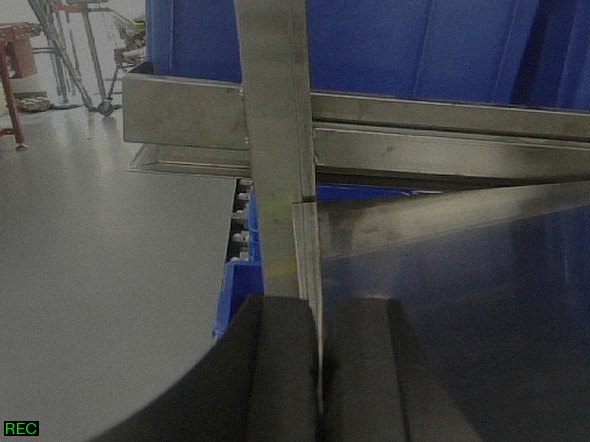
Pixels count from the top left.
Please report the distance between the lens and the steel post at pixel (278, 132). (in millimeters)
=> 555mm
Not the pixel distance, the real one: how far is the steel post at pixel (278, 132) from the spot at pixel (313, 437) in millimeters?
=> 491mm
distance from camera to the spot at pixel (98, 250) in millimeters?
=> 2048mm
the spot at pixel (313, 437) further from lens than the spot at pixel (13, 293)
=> no
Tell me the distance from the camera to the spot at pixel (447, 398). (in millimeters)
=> 85mm
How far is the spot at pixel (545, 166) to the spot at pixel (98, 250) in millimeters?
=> 1728mm
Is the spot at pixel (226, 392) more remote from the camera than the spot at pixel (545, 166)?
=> no
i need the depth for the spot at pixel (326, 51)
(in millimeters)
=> 650mm
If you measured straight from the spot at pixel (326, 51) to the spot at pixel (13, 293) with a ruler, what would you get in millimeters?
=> 1513mm
